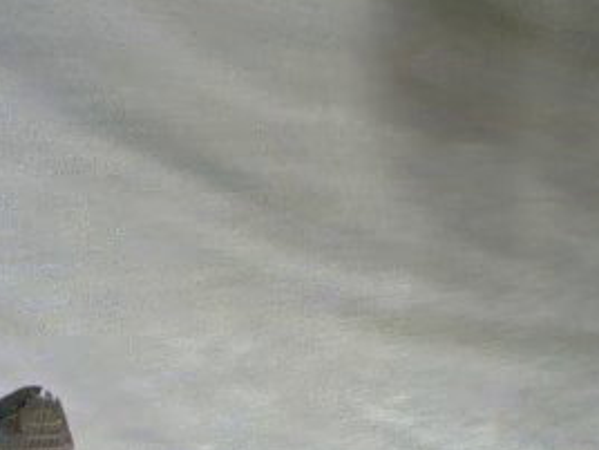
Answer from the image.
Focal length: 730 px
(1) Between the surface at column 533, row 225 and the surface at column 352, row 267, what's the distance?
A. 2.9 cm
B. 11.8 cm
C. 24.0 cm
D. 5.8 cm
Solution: D
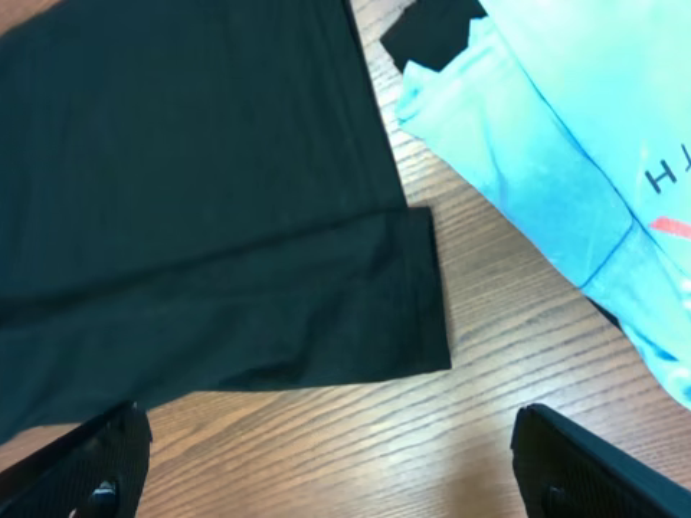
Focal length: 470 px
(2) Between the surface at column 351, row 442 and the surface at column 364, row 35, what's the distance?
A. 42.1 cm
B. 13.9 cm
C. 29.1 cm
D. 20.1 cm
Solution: C
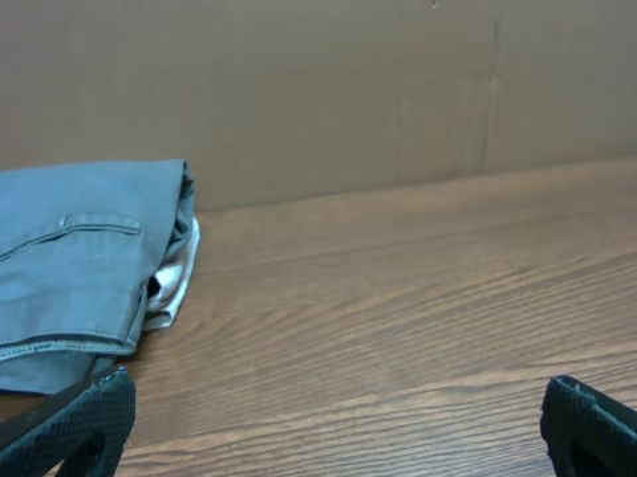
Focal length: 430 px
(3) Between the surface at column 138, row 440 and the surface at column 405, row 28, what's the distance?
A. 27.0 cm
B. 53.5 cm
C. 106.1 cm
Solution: B
